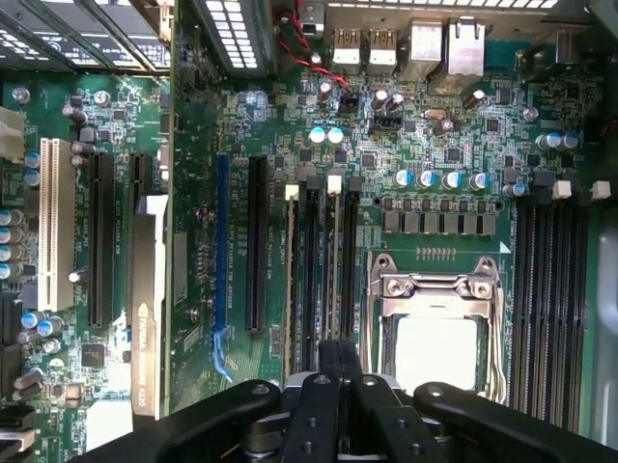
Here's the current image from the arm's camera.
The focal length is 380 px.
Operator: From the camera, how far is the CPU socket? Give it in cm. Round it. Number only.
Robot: 20
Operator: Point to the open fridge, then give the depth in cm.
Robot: open fridge not visible
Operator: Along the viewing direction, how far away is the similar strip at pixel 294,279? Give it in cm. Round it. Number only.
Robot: 20
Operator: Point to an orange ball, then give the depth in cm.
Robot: orange ball not found
